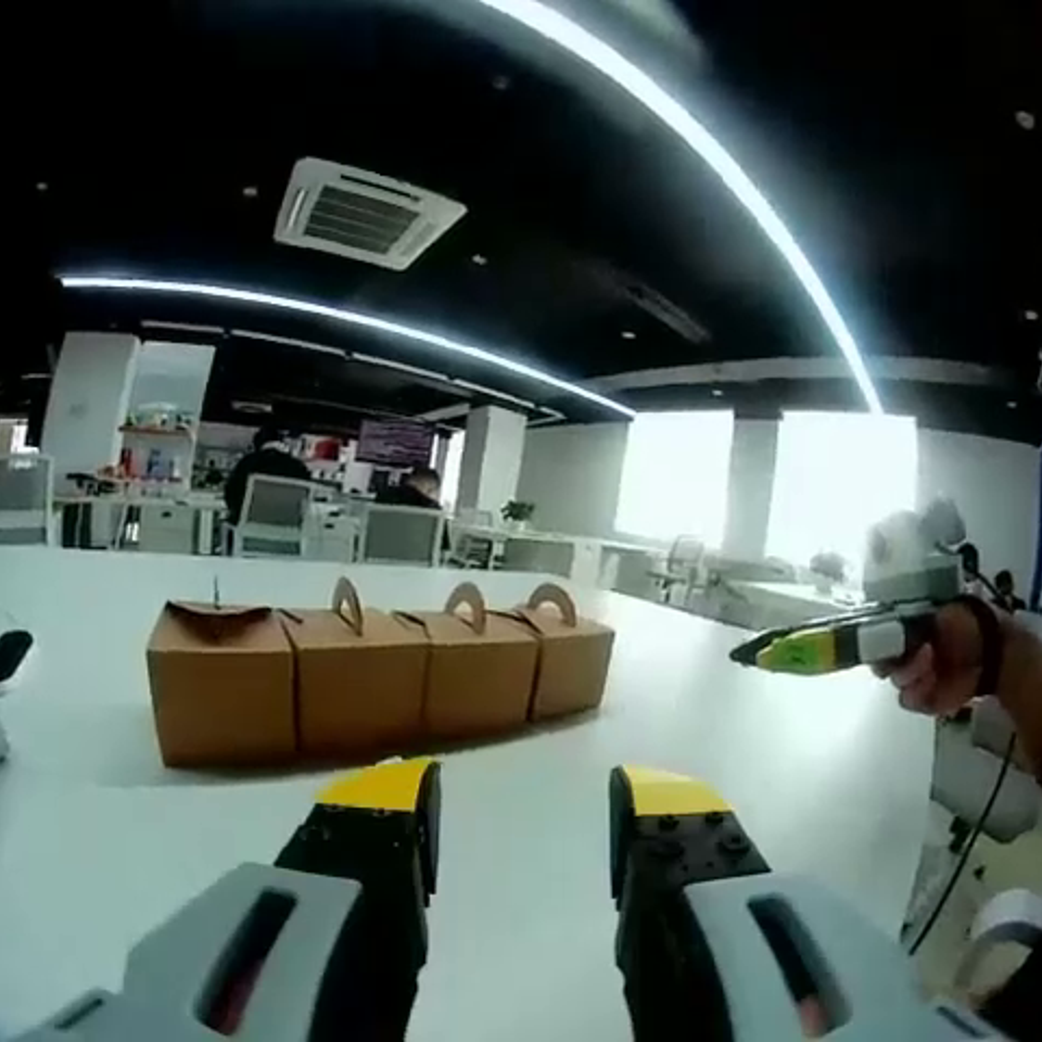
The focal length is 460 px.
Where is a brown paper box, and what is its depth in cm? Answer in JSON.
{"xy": [483, 667], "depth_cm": 34.9}
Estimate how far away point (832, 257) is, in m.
1.72
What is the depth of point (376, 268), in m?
2.77
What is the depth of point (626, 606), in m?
1.08
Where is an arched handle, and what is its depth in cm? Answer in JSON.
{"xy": [467, 595], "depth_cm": 39.4}
